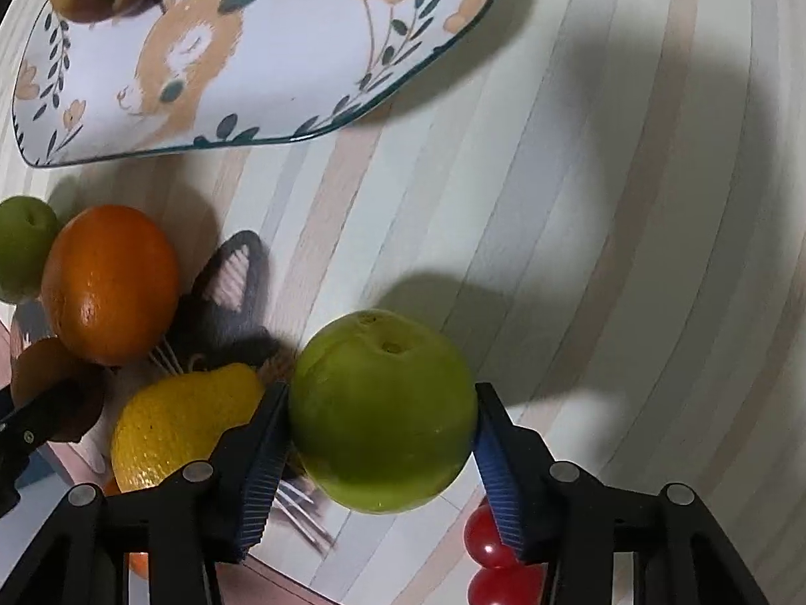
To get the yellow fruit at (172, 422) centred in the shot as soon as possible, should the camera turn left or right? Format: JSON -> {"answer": "left"}
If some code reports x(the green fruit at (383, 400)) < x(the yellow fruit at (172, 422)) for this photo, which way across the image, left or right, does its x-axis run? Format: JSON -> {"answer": "left"}
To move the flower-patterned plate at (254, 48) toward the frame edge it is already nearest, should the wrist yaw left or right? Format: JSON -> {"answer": "right"}
